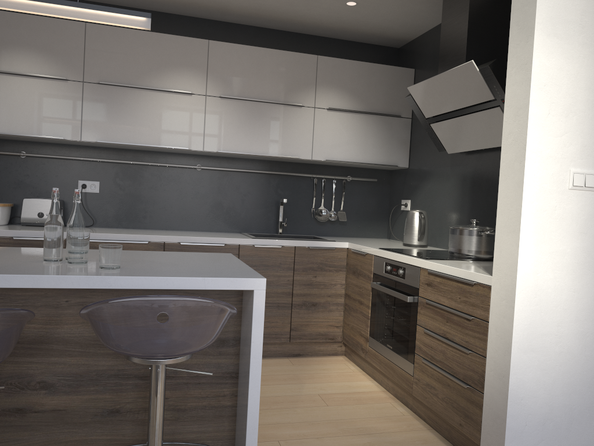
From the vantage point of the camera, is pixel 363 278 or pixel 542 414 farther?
pixel 363 278

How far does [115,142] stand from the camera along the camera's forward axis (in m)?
3.54

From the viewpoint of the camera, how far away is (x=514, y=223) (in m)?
2.06

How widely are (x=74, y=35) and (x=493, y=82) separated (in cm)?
268

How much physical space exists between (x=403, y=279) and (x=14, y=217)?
2766 mm

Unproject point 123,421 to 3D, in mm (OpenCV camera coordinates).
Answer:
(-620, 711, 1841)

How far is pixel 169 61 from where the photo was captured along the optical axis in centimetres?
362

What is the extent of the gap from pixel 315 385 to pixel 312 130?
6.14 ft

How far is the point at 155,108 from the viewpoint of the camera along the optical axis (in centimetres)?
361

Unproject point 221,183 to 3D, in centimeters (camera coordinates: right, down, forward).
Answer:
(-60, -31, 408)

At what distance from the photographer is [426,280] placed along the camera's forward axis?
8.82 ft

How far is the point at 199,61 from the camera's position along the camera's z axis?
368 cm

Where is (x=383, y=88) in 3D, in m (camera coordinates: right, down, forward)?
(0.69, -1.06, 4.08)

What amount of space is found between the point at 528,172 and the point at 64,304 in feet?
5.87

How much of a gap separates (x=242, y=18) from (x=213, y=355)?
9.45 ft

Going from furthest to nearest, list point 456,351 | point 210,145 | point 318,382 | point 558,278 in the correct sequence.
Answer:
point 210,145
point 318,382
point 456,351
point 558,278

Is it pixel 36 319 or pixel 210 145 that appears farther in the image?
pixel 210 145

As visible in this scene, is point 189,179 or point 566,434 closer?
point 566,434

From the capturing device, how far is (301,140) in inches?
154

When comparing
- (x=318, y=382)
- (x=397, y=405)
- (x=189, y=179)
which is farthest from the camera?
(x=189, y=179)

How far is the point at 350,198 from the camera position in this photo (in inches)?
173

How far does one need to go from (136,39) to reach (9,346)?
2.65 metres

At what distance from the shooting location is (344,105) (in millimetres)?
3993
